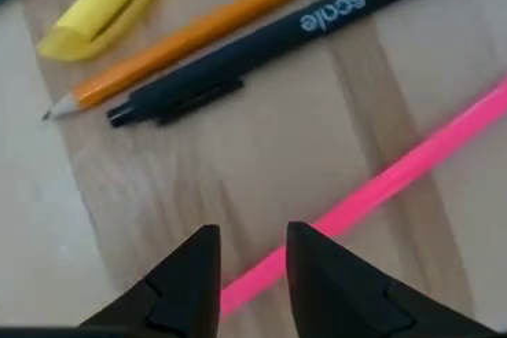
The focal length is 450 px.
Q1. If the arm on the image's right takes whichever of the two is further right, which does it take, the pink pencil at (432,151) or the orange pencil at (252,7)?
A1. The pink pencil

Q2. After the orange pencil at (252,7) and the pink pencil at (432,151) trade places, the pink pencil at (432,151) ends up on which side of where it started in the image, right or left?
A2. Left

